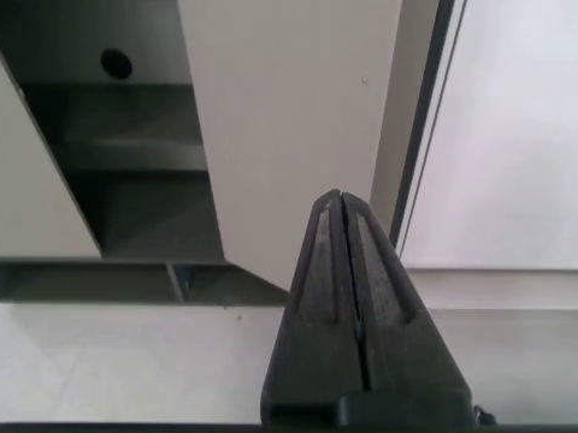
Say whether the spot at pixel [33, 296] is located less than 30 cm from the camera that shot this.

No

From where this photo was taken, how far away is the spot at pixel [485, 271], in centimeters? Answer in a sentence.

The range from the camera to the spot at pixel [485, 271] is 54.7 cm.

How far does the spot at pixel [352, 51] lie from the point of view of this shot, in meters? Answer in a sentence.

The distance from the camera to the spot at pixel [352, 51] is 0.255 m.

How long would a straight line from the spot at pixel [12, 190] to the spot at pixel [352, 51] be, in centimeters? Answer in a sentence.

As the crow flies, the spot at pixel [12, 190] to the spot at pixel [352, 51] is 41.2 cm.

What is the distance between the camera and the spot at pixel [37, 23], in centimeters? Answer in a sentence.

The camera sees the spot at pixel [37, 23] at a depth of 53.0 cm.

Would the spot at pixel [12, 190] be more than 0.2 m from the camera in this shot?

Yes

